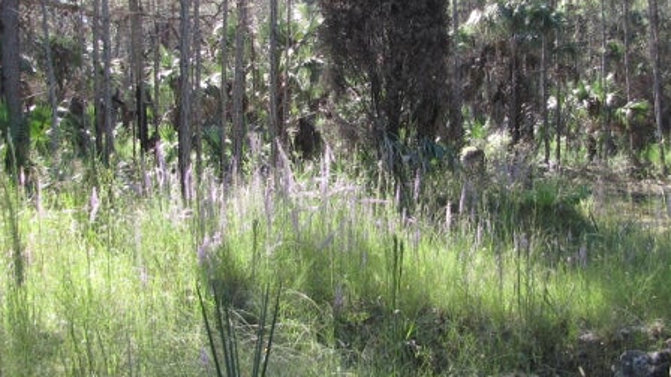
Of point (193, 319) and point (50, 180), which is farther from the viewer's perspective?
point (50, 180)

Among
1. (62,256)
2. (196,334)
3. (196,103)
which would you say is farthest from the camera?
(196,103)

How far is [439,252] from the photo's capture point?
5.11 metres

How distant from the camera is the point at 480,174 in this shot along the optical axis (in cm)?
852

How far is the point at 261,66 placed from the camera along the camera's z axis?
19.6m

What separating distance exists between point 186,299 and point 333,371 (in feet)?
3.83

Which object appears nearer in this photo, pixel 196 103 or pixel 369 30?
pixel 369 30

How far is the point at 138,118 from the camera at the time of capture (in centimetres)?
1635

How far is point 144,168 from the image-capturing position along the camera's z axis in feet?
19.7

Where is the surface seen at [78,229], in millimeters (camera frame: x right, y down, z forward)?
(-1667, 263, 5529)

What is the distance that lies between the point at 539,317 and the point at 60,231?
2.89 metres

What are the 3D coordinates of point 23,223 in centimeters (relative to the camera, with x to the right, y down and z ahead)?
(-188, 21, 515)

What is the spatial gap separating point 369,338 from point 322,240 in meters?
0.90

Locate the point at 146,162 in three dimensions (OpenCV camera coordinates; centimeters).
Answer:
(-140, -20, 622)

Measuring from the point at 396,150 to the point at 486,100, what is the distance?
15732mm

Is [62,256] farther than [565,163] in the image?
No

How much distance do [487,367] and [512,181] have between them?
10.6ft

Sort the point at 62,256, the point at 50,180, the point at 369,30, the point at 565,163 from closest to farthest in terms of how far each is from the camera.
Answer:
1. the point at 62,256
2. the point at 50,180
3. the point at 369,30
4. the point at 565,163

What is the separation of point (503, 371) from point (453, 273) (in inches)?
34.7

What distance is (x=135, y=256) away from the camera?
16.1 feet

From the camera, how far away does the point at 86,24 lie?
2479 centimetres

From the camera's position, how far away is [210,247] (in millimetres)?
4359

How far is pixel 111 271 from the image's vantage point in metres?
4.52
